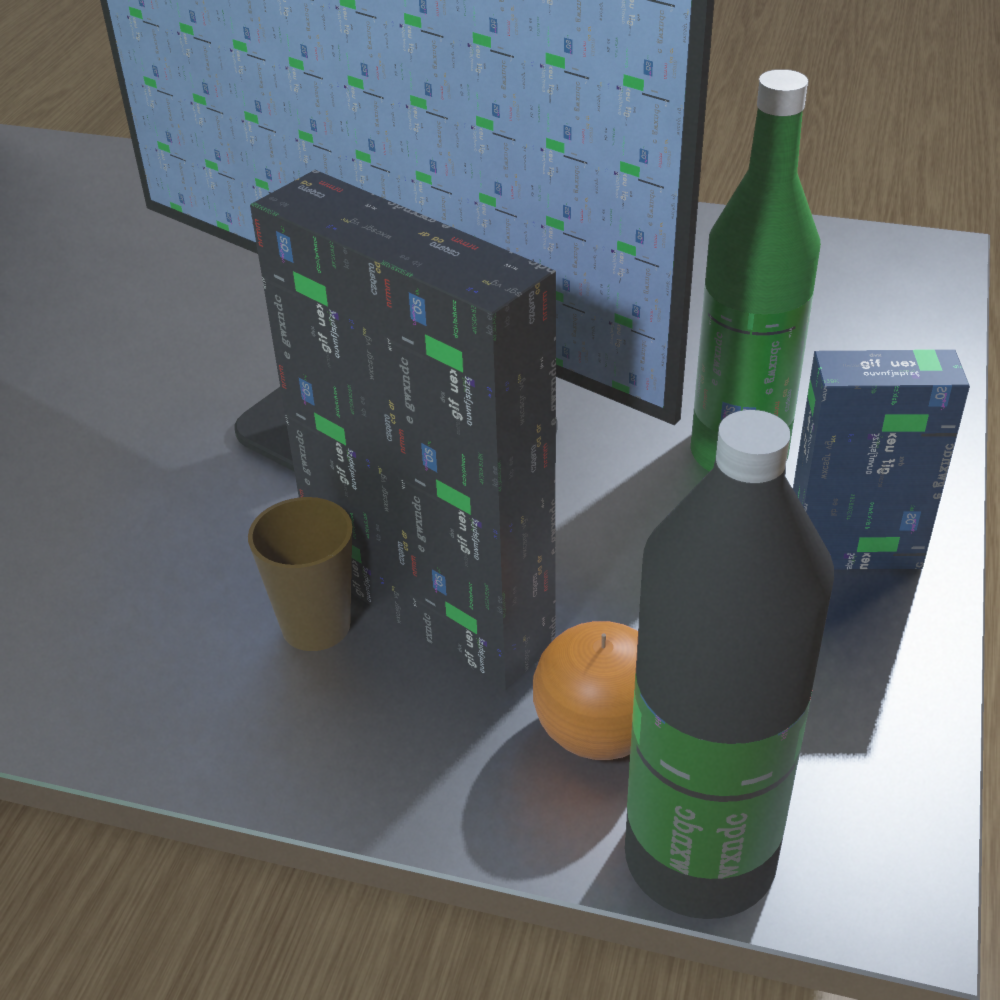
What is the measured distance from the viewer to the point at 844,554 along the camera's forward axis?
938mm

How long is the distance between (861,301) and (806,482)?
360mm

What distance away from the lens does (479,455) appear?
75.3 cm

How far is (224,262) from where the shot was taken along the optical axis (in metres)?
1.27

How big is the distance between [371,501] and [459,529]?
0.257 ft

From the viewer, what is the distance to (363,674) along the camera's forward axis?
888 mm

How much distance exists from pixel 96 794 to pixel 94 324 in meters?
0.52

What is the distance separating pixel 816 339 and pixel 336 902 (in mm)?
817

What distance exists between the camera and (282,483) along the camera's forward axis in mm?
1034

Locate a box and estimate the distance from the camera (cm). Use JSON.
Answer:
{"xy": [421, 412], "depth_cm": 76.8}

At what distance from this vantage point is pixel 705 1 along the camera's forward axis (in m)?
0.69

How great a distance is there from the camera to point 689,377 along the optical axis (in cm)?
112.1

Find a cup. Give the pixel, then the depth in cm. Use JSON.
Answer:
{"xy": [309, 587], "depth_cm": 85.4}

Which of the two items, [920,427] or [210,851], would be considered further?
[210,851]

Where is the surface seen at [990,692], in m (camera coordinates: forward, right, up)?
(1.701, 0.618, -0.243)

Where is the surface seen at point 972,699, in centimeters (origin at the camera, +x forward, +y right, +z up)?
(85.9, 30.1, -12.7)

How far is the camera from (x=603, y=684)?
0.78m

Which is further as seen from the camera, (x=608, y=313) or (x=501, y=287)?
(x=608, y=313)

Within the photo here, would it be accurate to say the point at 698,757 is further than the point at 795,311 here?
No
